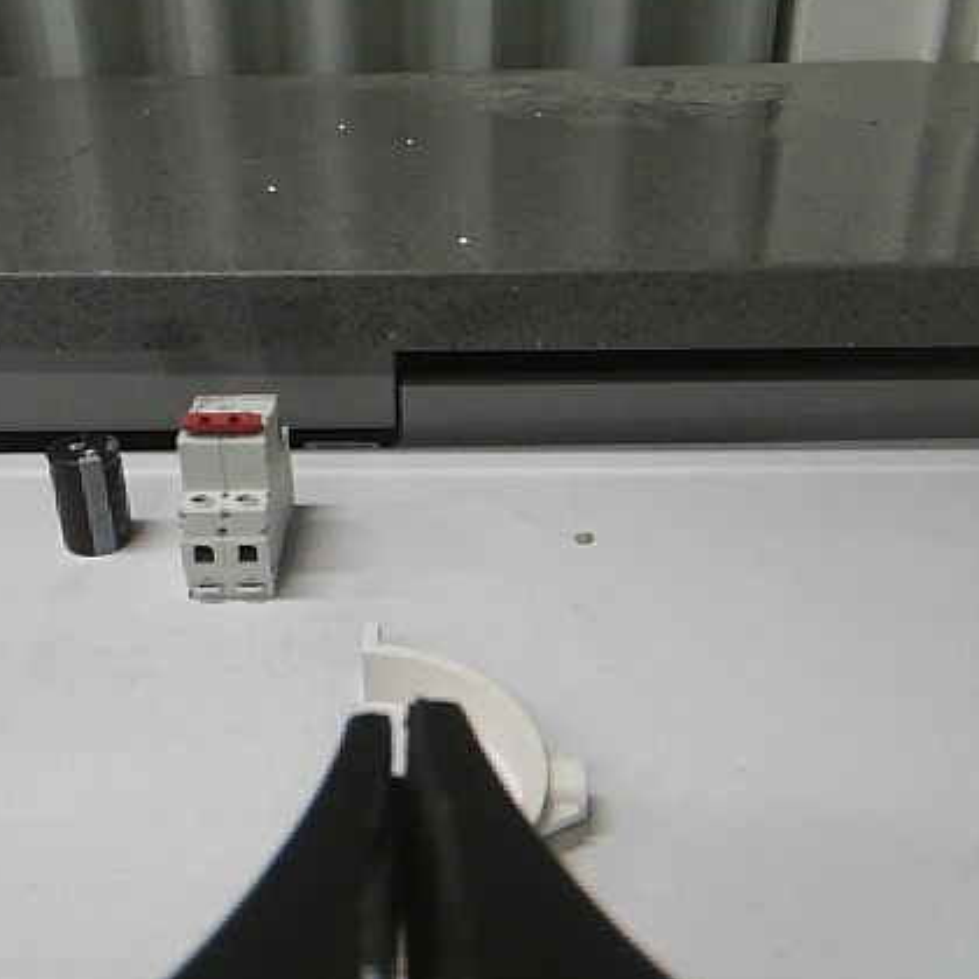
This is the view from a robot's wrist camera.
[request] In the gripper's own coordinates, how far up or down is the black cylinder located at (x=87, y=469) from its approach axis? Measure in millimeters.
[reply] down by 92 mm
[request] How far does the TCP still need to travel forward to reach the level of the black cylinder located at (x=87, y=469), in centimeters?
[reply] 35.1 cm
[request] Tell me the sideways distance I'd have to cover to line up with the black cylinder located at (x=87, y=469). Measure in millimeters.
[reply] left by 137 mm
